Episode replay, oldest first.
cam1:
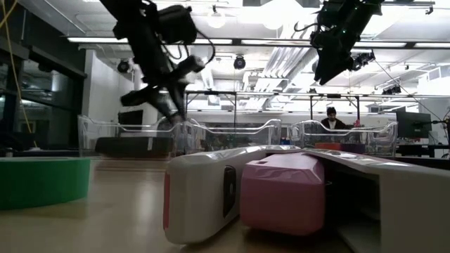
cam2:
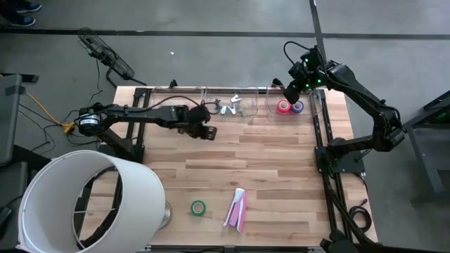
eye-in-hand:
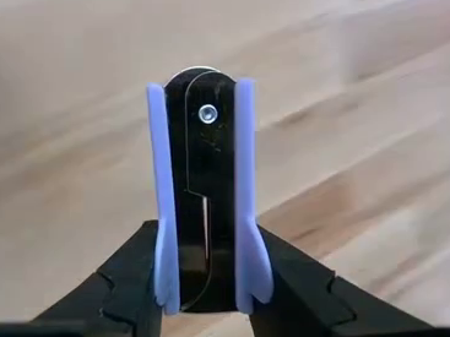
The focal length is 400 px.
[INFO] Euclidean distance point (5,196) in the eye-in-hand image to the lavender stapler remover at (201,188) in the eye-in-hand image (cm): 11
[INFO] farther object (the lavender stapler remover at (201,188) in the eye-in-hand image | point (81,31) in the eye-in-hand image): point (81,31) in the eye-in-hand image
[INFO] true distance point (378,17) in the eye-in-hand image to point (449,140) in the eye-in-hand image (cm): 10
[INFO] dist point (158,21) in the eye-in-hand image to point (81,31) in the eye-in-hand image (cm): 4
